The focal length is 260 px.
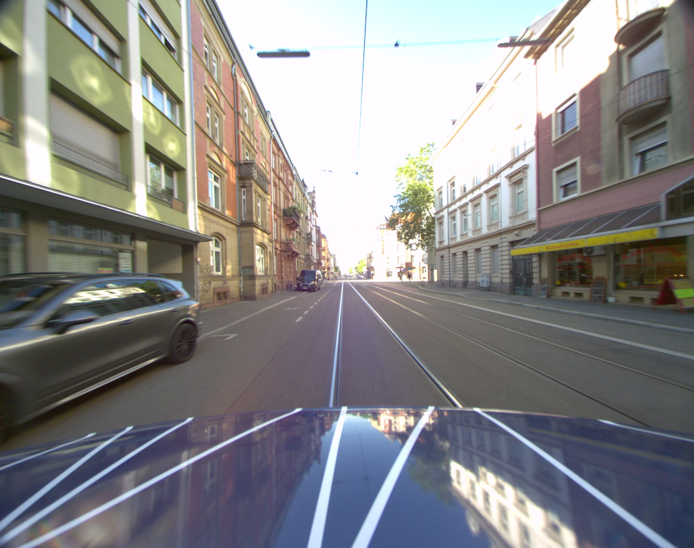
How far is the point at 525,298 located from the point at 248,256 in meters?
17.5

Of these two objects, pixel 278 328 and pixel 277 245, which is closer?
pixel 278 328

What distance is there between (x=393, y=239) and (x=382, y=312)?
7065 centimetres

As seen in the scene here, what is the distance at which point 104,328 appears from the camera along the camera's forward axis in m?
3.29

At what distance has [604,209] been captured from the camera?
11.0m

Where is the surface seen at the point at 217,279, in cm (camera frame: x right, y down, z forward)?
(-698, 33, 1374)

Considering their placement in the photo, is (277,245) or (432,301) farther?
(277,245)

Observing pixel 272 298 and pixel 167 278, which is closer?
pixel 167 278

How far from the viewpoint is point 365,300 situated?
16.7 meters

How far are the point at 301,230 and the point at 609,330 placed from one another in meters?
38.2

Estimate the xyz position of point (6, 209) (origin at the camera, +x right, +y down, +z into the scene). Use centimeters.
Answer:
(-697, -132, 520)

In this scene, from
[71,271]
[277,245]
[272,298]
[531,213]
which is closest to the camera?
[71,271]

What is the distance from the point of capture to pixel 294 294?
2484 cm

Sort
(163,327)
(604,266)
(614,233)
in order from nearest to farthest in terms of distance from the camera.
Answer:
(163,327), (614,233), (604,266)

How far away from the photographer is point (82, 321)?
362 centimetres

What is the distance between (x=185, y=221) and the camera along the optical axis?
1107 cm

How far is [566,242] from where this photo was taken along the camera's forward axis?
1103 centimetres

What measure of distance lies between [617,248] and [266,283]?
19334 mm

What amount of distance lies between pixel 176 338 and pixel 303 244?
39981 millimetres

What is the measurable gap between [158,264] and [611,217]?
19484 millimetres

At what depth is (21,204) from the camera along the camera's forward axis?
5.24 m

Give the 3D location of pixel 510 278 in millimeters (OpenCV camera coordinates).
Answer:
(10799, 313, 17165)

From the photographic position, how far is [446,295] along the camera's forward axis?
62.4 ft
